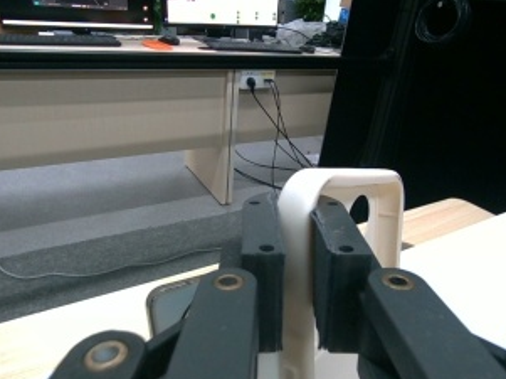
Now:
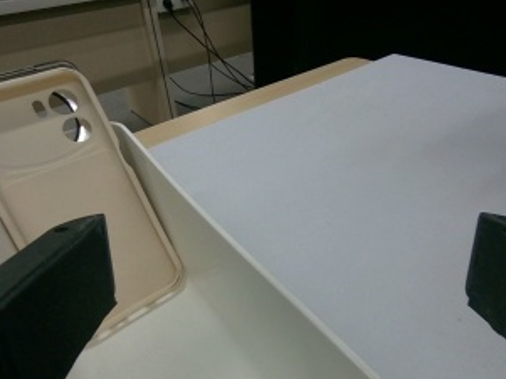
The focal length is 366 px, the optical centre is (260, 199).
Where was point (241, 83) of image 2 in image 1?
[300, 163]
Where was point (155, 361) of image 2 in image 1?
out of view
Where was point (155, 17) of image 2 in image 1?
[236, 92]
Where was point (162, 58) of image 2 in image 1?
[232, 128]
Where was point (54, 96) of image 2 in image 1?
hidden
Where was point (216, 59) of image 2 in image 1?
[282, 138]
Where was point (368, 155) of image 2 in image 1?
out of view
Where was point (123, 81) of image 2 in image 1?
[191, 144]
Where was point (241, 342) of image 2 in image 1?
out of view
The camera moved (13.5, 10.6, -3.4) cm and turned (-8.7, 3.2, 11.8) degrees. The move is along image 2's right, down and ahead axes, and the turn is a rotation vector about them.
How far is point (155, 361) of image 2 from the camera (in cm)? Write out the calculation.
Match in image 1: out of view, so can't triangulate
Estimated depth ≈ 21.8 cm
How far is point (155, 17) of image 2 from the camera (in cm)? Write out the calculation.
Match in image 1: (236, 92)
Lens distortion: small
Corrected for the turn = (236, 92) rotated by (8.7, -3.2, -11.8) degrees = (185, 38)
Shift in x = 185 - 155 = 30 px
Pixels from centre = 185 - 260 = -75 px
Depth = (focal length * move right - pixels from centre * move ahead) / shift = (366 * 13.5 - (-75) * (-3.4)) / 30 = (4941 - 255) / 30 = 4686 / 30 = 156.2 cm
